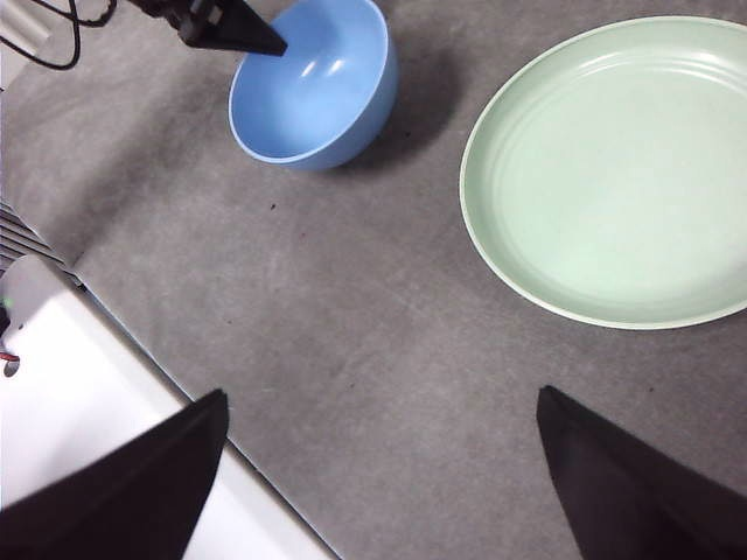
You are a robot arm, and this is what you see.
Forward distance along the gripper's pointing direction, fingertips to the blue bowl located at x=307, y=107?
0.362 m.
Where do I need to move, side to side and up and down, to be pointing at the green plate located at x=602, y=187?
0.137 m to the right, 0.006 m up.
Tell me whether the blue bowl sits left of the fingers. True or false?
True.
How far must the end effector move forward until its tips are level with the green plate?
0.223 m.
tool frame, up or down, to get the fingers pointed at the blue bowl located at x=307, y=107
Up.
